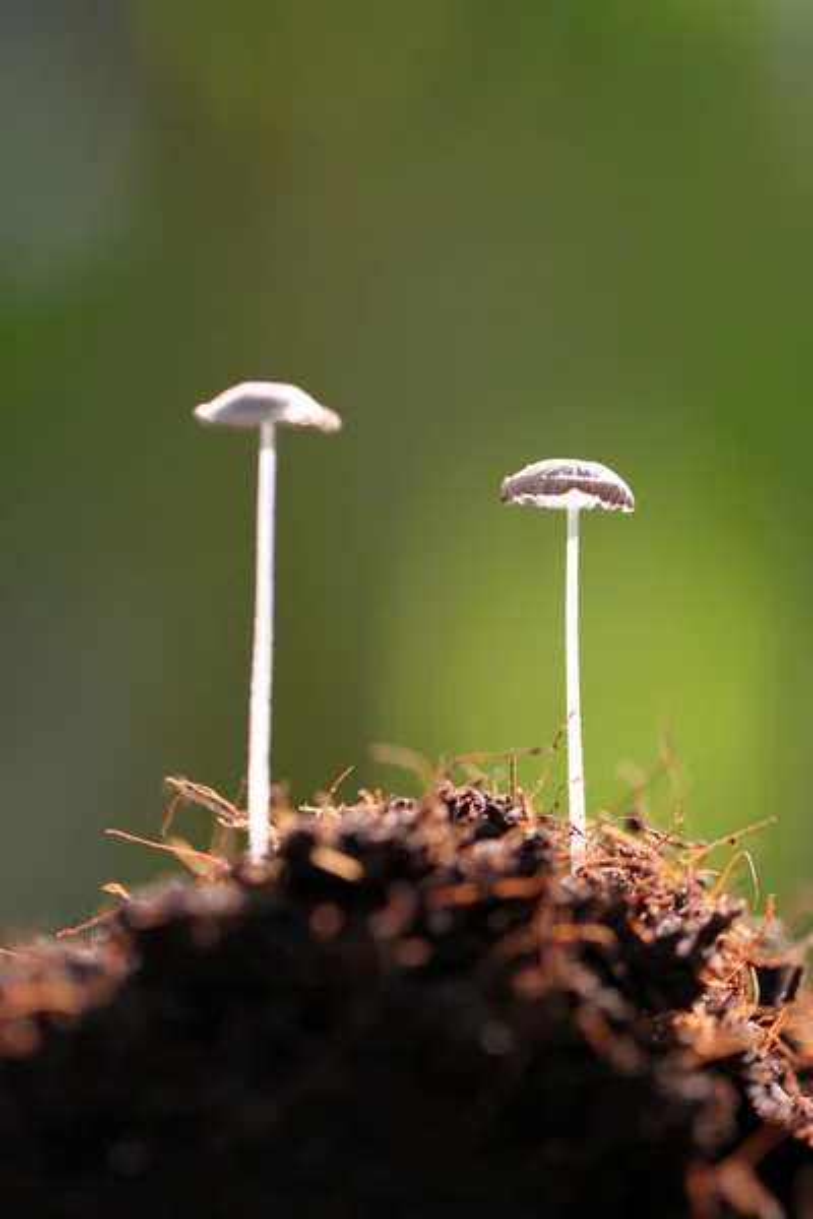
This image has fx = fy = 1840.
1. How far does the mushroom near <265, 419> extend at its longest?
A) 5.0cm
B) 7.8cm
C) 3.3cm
A
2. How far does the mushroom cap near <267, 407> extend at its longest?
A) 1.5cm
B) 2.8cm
A
